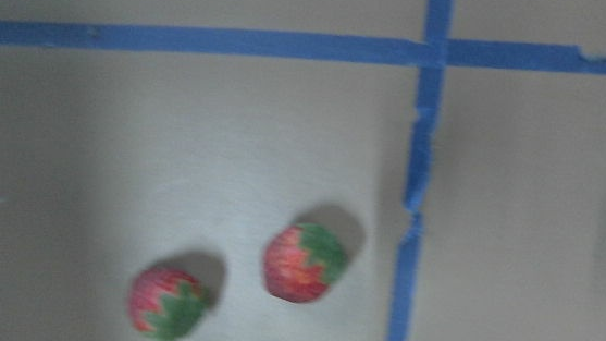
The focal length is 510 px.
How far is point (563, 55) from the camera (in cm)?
18.8
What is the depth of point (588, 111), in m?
0.192
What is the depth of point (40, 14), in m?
0.206
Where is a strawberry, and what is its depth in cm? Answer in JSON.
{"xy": [303, 257], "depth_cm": 19.0}
